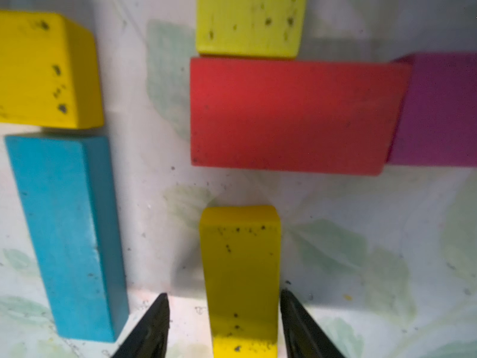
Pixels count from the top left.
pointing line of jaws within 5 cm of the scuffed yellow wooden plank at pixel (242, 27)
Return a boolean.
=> false
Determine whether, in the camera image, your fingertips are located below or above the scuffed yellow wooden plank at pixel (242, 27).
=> below
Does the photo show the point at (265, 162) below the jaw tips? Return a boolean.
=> false
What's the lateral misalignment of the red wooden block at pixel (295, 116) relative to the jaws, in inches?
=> 0.9 in right
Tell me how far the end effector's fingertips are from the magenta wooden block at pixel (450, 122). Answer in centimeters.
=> 10.1 cm
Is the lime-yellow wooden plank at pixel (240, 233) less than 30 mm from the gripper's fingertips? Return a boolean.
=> false
